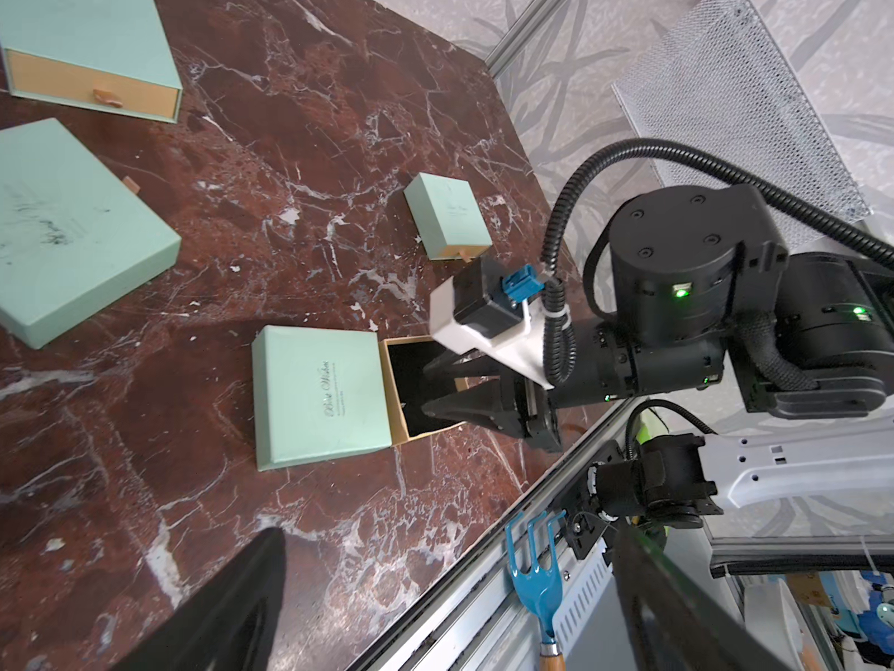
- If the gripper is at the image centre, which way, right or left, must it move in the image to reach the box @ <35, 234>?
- left
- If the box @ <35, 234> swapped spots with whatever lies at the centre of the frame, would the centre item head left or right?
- left
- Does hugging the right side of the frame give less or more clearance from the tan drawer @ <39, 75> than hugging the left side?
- more
